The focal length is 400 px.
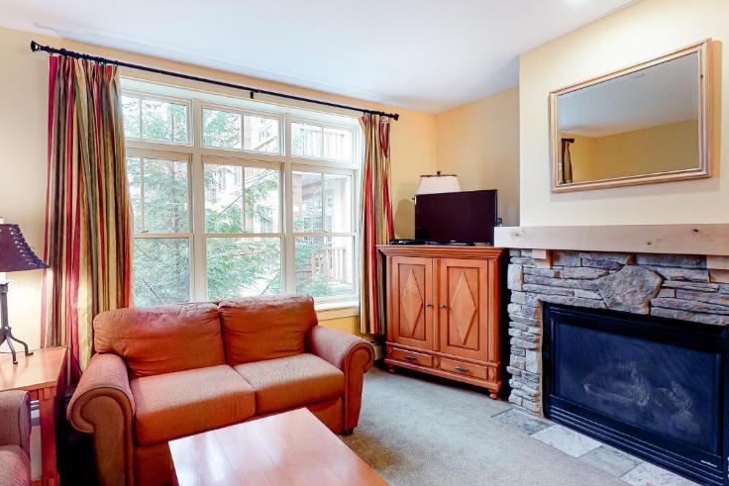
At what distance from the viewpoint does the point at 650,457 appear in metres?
2.41

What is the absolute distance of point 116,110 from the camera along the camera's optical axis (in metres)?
2.62

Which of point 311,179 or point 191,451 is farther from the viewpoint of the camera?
point 311,179

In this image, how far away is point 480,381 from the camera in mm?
3240

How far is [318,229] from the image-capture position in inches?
151

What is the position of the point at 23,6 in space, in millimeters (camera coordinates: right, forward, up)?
(-1966, 2153, 1368)

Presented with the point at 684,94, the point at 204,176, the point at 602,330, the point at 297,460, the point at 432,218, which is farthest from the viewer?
the point at 432,218

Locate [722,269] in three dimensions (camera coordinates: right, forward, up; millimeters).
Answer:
(1741, 2032, -119)

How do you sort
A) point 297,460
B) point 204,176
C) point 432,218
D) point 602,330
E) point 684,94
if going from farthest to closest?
point 432,218 → point 204,176 → point 602,330 → point 684,94 → point 297,460

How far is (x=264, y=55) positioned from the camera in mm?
2902

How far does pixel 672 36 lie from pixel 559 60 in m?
0.64

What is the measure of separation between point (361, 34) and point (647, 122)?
71.4 inches

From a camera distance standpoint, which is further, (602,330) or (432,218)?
(432,218)

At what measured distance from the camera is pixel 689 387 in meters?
2.26

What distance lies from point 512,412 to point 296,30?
9.97ft

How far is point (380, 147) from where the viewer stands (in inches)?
154

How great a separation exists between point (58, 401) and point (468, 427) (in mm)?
2510

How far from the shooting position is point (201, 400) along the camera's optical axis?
215 cm

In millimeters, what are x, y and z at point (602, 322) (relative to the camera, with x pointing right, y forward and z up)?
(1488, 2614, -482)

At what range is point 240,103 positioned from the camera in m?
3.30

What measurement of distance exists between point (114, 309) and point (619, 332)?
321 centimetres

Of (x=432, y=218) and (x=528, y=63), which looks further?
(x=432, y=218)

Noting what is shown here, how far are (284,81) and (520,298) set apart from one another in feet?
8.52
